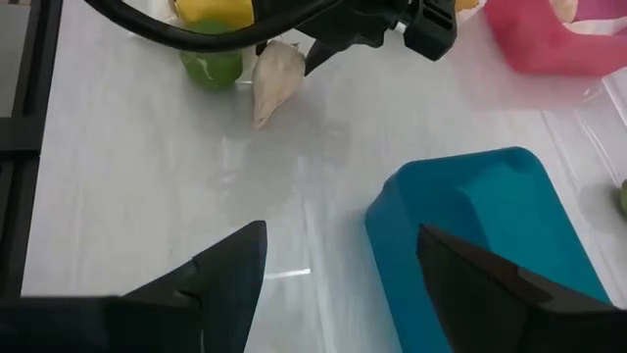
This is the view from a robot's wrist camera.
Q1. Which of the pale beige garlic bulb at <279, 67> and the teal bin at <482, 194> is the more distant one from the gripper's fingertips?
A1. The teal bin.

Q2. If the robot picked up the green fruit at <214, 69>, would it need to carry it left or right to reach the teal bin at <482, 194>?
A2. Right.

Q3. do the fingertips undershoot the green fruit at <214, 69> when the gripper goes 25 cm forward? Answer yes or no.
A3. No.

